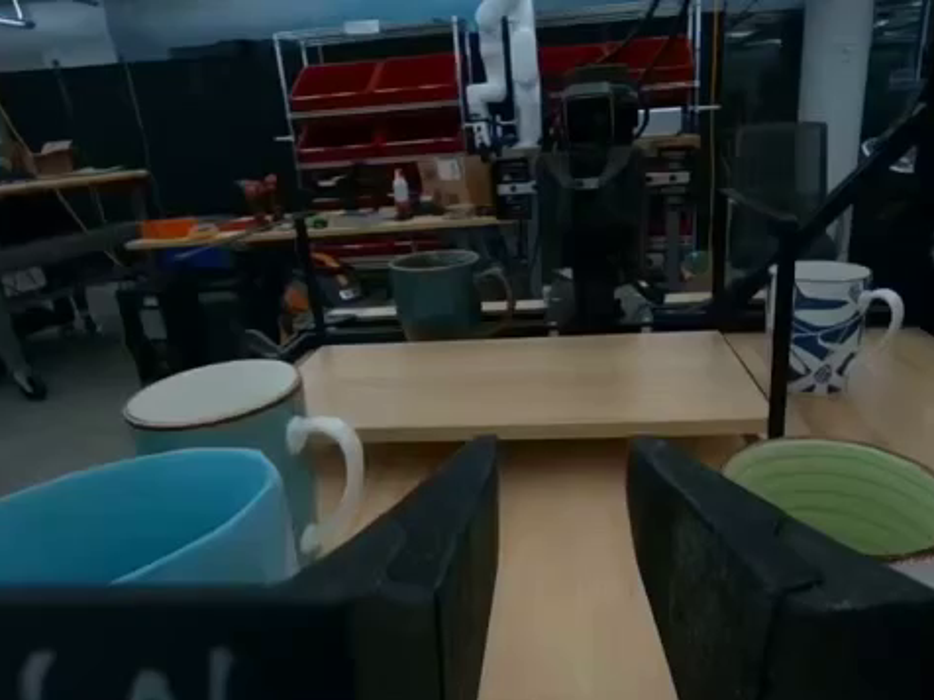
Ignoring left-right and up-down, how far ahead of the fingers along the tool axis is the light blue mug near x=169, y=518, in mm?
58 mm

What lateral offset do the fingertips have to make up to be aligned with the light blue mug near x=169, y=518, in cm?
11.0 cm to the left

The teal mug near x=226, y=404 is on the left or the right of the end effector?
left

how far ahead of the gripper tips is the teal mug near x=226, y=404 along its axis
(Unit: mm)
211 mm

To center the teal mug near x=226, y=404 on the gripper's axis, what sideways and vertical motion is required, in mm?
165 mm to the left, 82 mm down

